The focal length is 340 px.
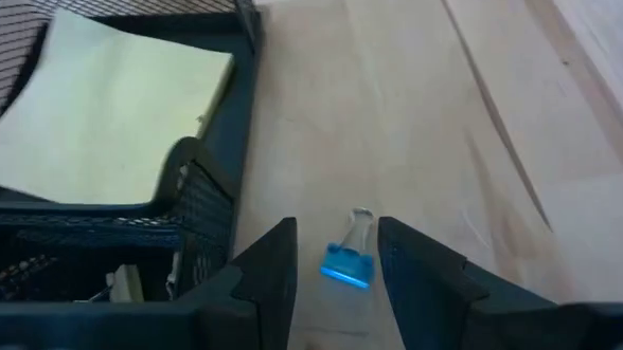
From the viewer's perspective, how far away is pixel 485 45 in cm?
13.9

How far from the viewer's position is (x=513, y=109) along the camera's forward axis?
12.7 centimetres

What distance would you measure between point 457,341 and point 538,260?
0.211 ft

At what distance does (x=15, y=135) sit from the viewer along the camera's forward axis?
138mm

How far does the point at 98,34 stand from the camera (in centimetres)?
15.7

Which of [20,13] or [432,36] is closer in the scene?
[432,36]

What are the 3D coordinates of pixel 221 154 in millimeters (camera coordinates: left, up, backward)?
(34, 8, -129)

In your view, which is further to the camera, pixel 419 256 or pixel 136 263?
pixel 136 263

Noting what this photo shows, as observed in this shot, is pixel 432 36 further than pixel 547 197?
Yes

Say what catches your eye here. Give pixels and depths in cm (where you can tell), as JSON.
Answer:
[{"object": "small blue binder clip", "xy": [345, 264], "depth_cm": 10.9}, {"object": "black mesh organizer", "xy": [219, 160]}]

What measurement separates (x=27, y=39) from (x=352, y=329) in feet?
0.632

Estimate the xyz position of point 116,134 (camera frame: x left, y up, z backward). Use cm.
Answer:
(7.7, 1.6, -13.2)

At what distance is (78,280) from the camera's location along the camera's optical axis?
11.8cm

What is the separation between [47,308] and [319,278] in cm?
8.3

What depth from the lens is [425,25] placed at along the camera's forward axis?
0.476 feet

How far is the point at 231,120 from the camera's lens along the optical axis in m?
0.134

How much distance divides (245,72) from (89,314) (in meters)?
0.122

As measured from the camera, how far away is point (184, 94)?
13.7 cm
